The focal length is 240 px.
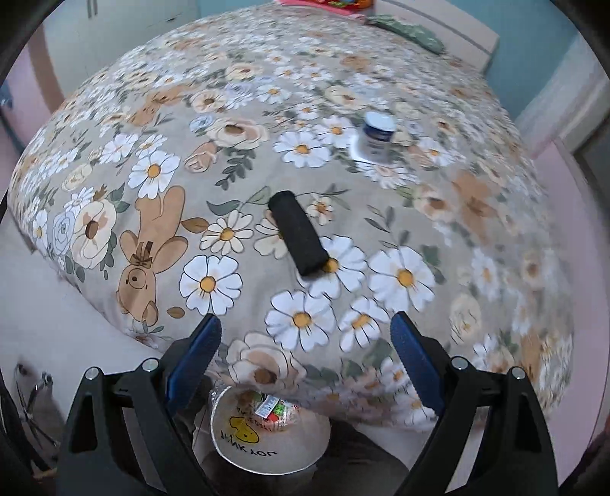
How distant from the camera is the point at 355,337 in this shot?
210 mm

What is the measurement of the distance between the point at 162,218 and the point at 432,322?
1.063ft

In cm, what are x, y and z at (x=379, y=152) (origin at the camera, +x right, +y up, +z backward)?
(10.3, 14.5, -30.4)

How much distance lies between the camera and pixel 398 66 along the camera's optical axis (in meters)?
0.569

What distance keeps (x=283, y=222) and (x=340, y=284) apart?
0.273 ft

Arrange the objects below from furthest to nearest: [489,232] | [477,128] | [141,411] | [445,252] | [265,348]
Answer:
[477,128] → [489,232] → [445,252] → [265,348] → [141,411]

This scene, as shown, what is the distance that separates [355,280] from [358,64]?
62.8cm

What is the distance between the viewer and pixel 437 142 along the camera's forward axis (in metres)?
0.382

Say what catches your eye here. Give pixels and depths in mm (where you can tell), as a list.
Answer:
- colourful wrapper (272,410): 584 mm
- bag-lined bin (236,454)
- floral bed cover (214,125): 296 mm
- black rolled cylinder (297,234): 221 mm

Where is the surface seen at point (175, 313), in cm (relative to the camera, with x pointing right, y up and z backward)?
(-13.5, -6.0, -20.5)

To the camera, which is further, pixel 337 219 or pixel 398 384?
pixel 337 219

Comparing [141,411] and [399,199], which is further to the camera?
[399,199]

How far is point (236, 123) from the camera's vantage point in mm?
305

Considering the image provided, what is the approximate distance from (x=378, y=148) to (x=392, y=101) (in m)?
0.247

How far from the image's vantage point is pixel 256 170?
275 millimetres

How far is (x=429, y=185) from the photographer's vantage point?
0.315 meters

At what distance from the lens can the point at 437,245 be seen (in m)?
0.265

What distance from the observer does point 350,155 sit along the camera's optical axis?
316 mm
